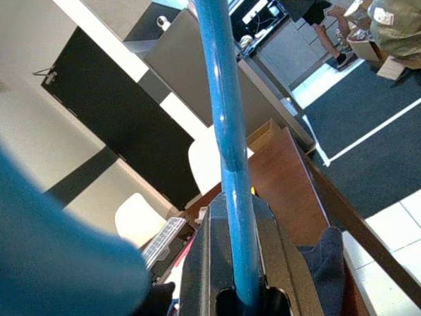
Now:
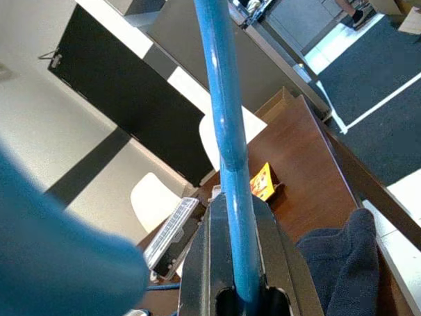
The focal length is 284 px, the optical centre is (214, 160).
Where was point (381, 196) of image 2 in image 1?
[358, 226]
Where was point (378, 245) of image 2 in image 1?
[345, 261]
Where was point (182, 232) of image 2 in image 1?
[168, 250]
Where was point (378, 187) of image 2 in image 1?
[355, 217]
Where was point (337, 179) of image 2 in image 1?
[314, 204]
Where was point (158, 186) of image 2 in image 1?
[143, 207]
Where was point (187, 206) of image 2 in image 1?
[174, 226]
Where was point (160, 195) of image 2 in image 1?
[145, 216]
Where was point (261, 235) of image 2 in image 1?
on the gripper
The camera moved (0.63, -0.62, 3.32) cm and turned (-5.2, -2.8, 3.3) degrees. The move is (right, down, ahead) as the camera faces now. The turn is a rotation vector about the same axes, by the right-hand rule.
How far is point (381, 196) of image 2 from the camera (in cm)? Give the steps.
In image 1: (358, 226)
Lens distortion: small
Corrected for the turn = (358, 226) rotated by (5.2, 2.8, -3.3) degrees = (376, 192)
Parallax in x = 376 - 381 = -5 px, too small to triangulate
Depth ≈ 63.1 cm
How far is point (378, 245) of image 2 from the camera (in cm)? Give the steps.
In image 1: (345, 261)
Lens distortion: small
Corrected for the turn = (345, 261) rotated by (5.2, 2.8, -3.3) degrees = (363, 227)
Parallax in y = 227 - 245 = -18 px
Pixels from centre = 227 - 160 = 67 px
Depth = (focal length × move down - pixels from centre × move ahead) / parallax = (284 × (-0.62) - 67 × 3.32) / (-18) = (-176.08 - 222.44) / (-18) = -398.52 / (-18) = 22.1 cm
